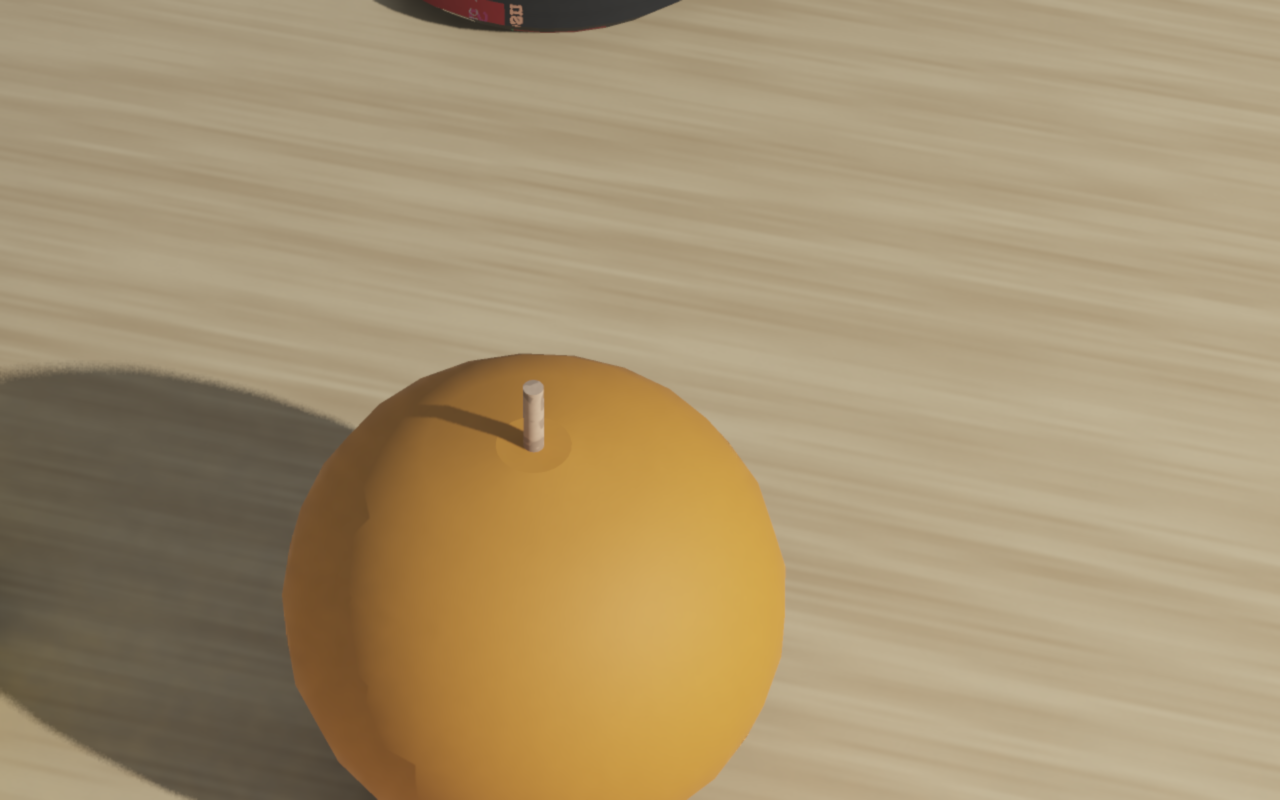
Report the depth value at the point at (927,182). Report lengths in m. Just the number.
0.492
Report the depth value at the point at (231,543). Report lengths in m. Just the number.
0.436
Report the depth value at the point at (746,272). Report lengths in m. Just the number.
0.476
Report the depth value at the point at (737,469). Report lengths in m. Just the number.
0.382
